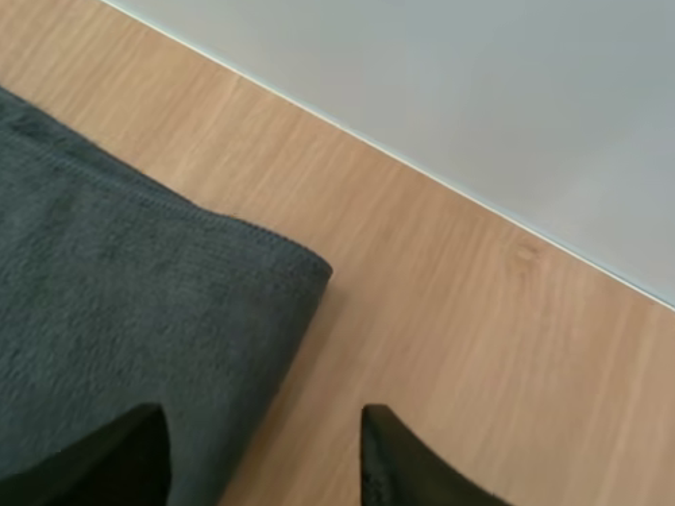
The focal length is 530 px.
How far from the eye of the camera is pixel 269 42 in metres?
0.20

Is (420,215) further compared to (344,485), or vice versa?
(420,215)

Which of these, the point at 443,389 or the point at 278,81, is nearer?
the point at 443,389

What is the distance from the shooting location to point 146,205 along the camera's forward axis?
17.9 centimetres

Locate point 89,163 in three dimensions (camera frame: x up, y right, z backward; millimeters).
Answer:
(32, -88, -185)

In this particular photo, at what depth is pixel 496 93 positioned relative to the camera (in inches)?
6.95

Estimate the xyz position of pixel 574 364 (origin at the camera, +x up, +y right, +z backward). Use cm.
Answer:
(-3.9, 8.1, -17.9)

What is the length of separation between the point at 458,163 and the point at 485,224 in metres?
0.02

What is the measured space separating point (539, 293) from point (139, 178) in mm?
148

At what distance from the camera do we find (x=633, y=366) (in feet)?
0.59

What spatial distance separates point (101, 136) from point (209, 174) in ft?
0.14

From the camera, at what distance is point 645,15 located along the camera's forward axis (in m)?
0.15

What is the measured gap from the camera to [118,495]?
9.8 cm

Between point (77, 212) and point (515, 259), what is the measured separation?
0.15 metres

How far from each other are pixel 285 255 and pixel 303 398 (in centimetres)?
4.6

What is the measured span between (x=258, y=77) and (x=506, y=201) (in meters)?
0.11

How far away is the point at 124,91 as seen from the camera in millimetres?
201

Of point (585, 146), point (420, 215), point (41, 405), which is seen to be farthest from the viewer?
point (420, 215)

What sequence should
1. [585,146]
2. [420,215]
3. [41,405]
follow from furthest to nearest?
1. [420,215]
2. [585,146]
3. [41,405]

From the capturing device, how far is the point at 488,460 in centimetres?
16.4

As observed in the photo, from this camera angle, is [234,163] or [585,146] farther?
[234,163]

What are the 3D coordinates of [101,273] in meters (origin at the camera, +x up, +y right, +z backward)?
(-0.007, -0.077, -0.169)

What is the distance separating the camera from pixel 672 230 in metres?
0.17
